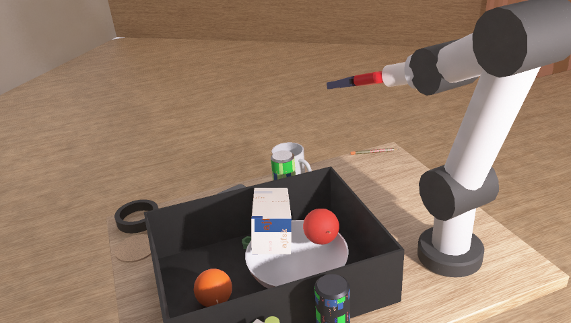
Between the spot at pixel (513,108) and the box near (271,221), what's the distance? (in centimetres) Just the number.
42.0
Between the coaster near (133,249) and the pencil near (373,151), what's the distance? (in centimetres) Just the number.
66.8
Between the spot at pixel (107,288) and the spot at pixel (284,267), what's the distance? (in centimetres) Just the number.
121.4
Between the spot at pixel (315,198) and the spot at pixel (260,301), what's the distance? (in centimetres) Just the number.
36.7
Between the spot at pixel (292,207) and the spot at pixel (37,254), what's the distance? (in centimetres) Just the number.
154.2
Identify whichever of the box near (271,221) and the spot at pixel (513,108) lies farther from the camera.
box near (271,221)
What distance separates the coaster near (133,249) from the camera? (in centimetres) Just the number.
106.0
